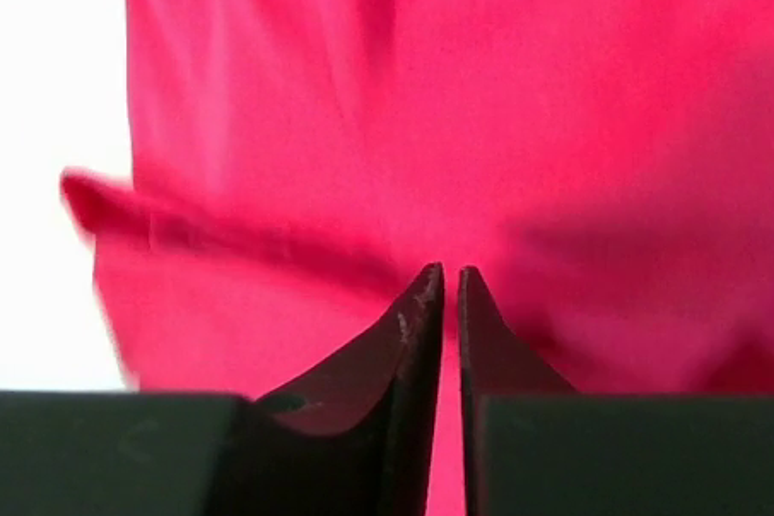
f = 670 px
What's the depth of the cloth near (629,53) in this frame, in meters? 0.142 metres
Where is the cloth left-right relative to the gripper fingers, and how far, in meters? right by 0.038 metres
